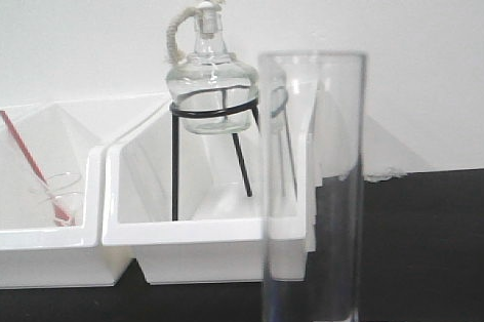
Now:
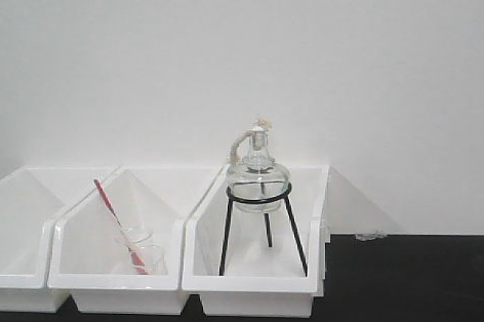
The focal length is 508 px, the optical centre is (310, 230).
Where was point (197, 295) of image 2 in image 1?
[142, 260]
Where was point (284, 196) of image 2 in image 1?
[251, 106]
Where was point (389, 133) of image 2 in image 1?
[402, 24]
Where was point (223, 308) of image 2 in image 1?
[172, 272]
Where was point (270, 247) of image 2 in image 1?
[249, 197]
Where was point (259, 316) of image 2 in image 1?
[226, 282]
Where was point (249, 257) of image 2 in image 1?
[220, 210]
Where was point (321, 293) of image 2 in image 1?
[312, 244]
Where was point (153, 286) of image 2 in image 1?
[60, 243]
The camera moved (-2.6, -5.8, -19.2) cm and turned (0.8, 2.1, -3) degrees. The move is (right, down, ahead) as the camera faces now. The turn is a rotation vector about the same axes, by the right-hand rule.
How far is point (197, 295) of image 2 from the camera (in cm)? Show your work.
Match in image 1: (142, 260)
Lens distortion: small
Corrected for the turn = (142, 260) rotated by (-0.8, -2.1, 3) degrees = (119, 258)
Shift in x = 119 - 197 = -78 px
Pixels from centre = 119 - 310 = -191 px
Depth = (focal length * move right - pixels from centre * move ahead) / shift = (508 * (-2.6) - (-191) * (-19.2)) / (-78) = (-1320.8 - 3667.2) / (-78) = -4988 / (-78) = 63.9 cm
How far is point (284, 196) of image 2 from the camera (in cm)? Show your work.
Match in image 1: (251, 106)
Lens distortion: small
Corrected for the turn = (251, 106) rotated by (-0.8, -2.1, 3) degrees = (239, 110)
Shift in y = 110 - 196 = -86 px
Pixels from centre = 110 - 230 = -120 px
Depth = (focal length * move down - pixels from centre * move ahead) / shift = (508 * (-5.8) - (-120) * (-19.2)) / (-86) = (-2946.4 - 2304) / (-86) = -5250.4 / (-86) = 61.1 cm
